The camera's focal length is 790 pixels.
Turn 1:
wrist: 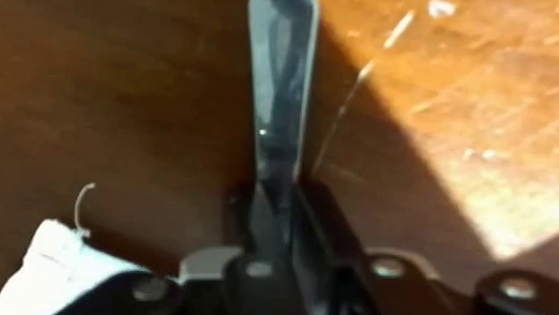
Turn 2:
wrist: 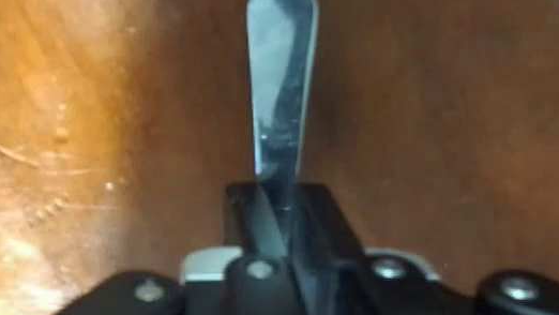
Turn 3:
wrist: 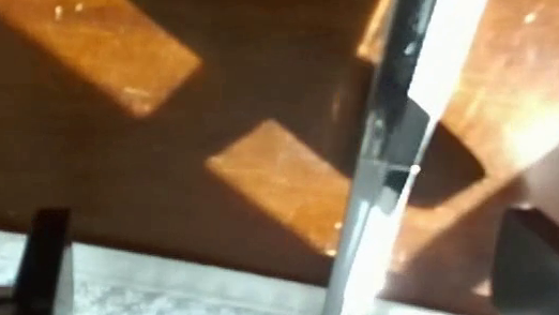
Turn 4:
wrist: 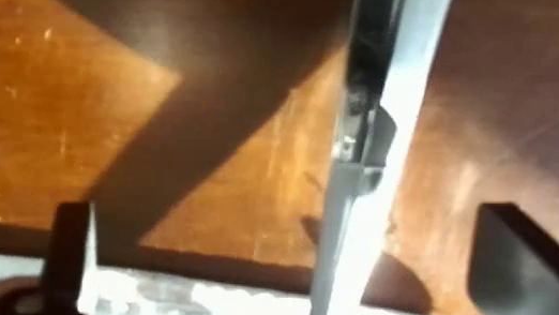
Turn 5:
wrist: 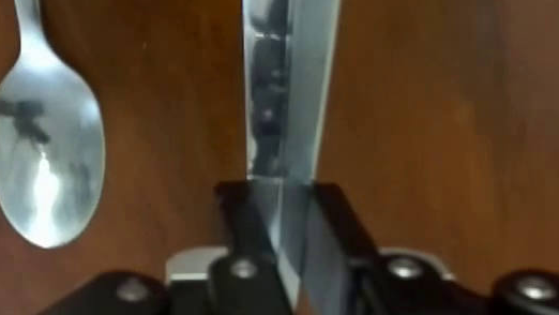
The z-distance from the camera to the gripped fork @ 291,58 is 161 mm.
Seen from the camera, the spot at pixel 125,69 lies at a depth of 197 mm.
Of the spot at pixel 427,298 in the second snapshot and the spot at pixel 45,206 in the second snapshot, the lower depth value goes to the spot at pixel 427,298 in the second snapshot.
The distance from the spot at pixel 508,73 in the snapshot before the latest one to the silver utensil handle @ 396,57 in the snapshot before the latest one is 24 mm.
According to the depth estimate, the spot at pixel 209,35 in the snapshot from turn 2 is 177 mm from the camera.
